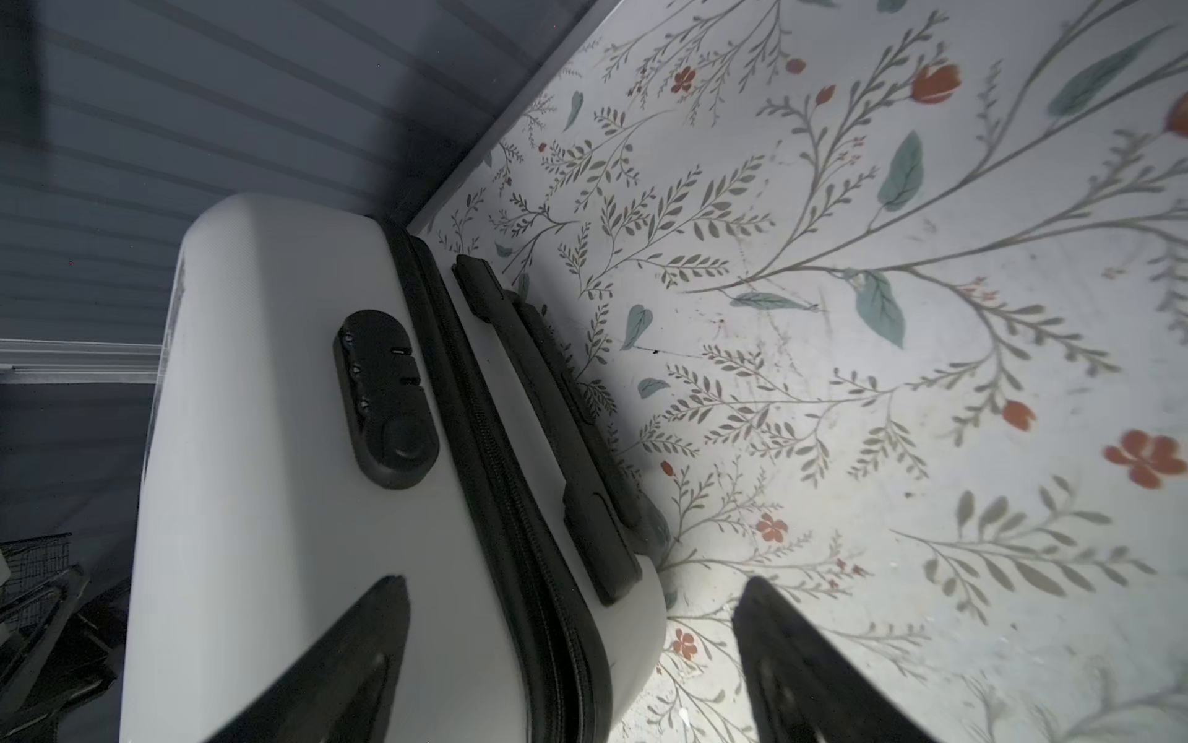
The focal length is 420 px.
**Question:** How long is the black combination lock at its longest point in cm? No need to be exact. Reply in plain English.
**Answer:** Approximately 8 cm.

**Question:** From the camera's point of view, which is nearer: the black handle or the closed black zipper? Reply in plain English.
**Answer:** the closed black zipper

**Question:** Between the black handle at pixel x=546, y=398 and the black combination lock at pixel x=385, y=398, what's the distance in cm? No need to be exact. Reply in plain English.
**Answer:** About 9 cm, straight-line.

